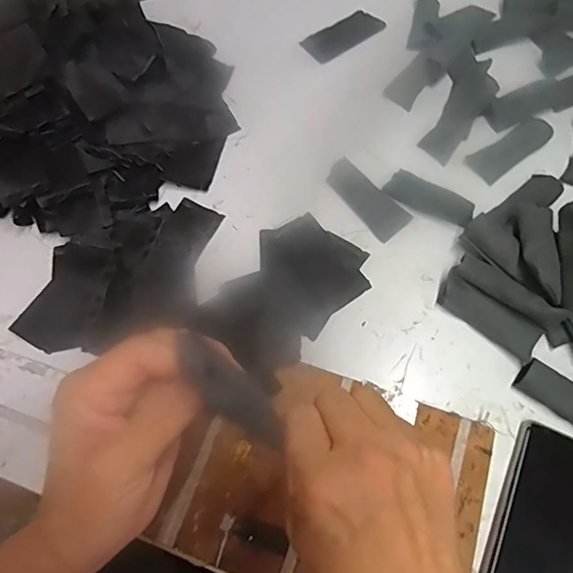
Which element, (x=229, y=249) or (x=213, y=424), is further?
(x=229, y=249)

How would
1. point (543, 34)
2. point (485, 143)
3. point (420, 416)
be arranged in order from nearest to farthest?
point (420, 416)
point (485, 143)
point (543, 34)

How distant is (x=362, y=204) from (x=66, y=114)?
344mm

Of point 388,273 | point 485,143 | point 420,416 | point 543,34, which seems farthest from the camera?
point 543,34

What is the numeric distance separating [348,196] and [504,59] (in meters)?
0.291

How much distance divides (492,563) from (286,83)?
1.892 ft

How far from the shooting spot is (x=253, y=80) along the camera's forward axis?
0.626 m

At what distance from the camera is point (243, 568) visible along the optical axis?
37.9cm

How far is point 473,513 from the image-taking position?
0.382 metres

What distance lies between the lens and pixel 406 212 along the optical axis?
0.513m

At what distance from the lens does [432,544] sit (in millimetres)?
192

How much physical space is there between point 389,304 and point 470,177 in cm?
19.0

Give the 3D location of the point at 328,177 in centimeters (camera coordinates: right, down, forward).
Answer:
(5.0, -12.7, 53.8)

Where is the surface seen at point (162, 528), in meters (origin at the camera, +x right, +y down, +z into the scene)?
(-0.100, 0.196, 0.390)

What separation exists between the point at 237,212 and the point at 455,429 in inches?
12.50

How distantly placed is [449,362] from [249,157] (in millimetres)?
328

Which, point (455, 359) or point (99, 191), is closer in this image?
point (455, 359)

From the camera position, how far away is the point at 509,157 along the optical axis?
21.27 inches

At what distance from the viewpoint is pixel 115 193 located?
1.759 ft

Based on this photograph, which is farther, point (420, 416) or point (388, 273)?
point (388, 273)

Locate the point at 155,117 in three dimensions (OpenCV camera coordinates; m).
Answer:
(-0.152, -0.198, 0.545)

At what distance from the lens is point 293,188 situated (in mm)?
539

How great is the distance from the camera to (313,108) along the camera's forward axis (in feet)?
1.967
